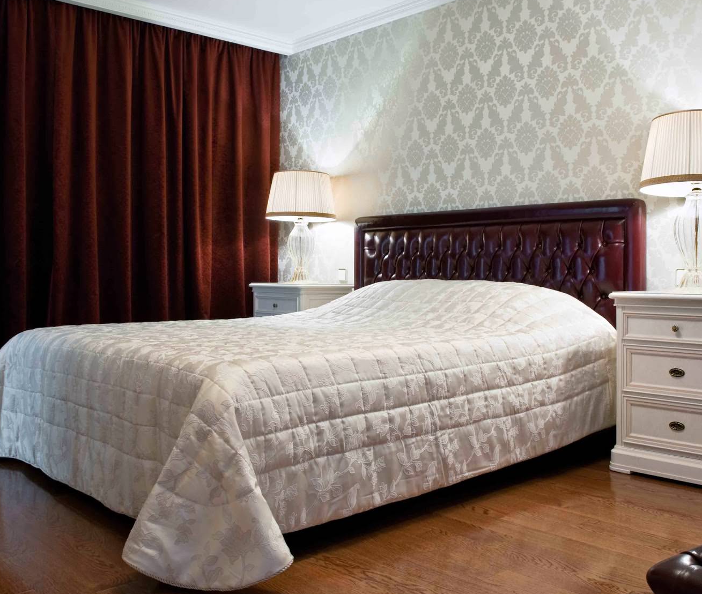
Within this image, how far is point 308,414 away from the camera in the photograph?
80.3 inches

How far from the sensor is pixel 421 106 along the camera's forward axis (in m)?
4.29

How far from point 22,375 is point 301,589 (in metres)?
1.51

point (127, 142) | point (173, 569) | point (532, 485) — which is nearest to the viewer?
point (173, 569)

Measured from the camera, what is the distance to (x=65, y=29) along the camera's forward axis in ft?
13.6

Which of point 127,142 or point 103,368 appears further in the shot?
point 127,142

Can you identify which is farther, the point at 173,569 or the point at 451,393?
the point at 451,393

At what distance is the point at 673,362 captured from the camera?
2780 millimetres

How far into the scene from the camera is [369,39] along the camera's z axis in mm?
4602

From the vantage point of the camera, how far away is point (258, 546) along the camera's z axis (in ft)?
5.74

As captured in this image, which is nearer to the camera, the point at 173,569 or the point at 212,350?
the point at 173,569

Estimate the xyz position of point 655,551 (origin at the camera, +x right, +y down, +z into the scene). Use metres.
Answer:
(0.82, 0.68, 2.05)

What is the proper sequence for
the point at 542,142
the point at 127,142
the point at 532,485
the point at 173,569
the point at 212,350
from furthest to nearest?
the point at 127,142
the point at 542,142
the point at 532,485
the point at 212,350
the point at 173,569

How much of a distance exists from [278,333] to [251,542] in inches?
43.9

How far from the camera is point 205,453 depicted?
5.91 ft

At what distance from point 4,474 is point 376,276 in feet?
7.59

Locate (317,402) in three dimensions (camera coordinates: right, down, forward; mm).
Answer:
(-91, 288, 2063)

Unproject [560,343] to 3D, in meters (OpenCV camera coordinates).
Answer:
(0.80, 0.18, 2.90)

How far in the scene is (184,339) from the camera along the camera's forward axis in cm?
257

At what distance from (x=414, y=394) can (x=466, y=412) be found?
245 millimetres

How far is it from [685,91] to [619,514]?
1.88 meters

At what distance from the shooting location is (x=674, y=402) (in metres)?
2.77

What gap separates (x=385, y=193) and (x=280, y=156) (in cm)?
110
